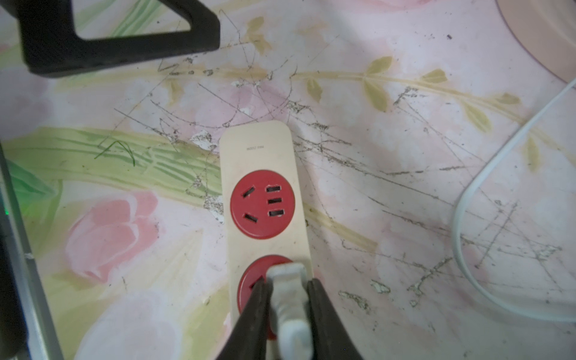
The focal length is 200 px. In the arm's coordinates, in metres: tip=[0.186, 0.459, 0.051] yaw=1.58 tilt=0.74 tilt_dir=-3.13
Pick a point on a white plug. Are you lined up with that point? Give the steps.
White plug: pixel (289, 314)
Where the gripper would land if it went straight down: (286, 290)
Error right in the image ≈ 0.000 m
Error up in the image ≈ -0.001 m
Image right, in the arm's axes = (cos(yaw), sin(yaw)) = (cos(1.58), sin(1.58)) = (-0.009, 1.000)
Image up, in the arm's axes = (-sin(yaw), cos(yaw)) = (-1.000, -0.009)
Move = error right * image right + error up * image up = 0.000 * (-0.009, 1.000) + (-0.001) * (-1.000, -0.009) = (0.001, 0.000) m
Target = tip + move = (0.186, 0.459) + (0.001, 0.000) = (0.187, 0.459) m
Distance to move = sqrt(0.001^2 + 0.000^2) = 0.001 m
Lined up (within 0.02 m)? 0.001 < 0.02, so yes
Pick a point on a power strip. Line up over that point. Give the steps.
Power strip: pixel (258, 150)
Where the gripper would land if it went straight down: (286, 290)
Error right in the image ≈ -0.018 m
Error up in the image ≈ 0.070 m
Image right, in the arm's axes = (cos(yaw), sin(yaw)) = (cos(1.58), sin(1.58)) = (-0.009, 1.000)
Image up, in the arm's axes = (-sin(yaw), cos(yaw)) = (-1.000, -0.009)
Move = error right * image right + error up * image up = -0.018 * (-0.009, 1.000) + 0.070 * (-1.000, -0.009) = (-0.070, -0.019) m
Target = tip + move = (0.186, 0.459) + (-0.070, -0.019) = (0.116, 0.440) m
Distance to move = sqrt((-0.070)^2 + (-0.019)^2) = 0.073 m
Lined up before moving (within 0.02 m)? 0.073 >= 0.02, so no
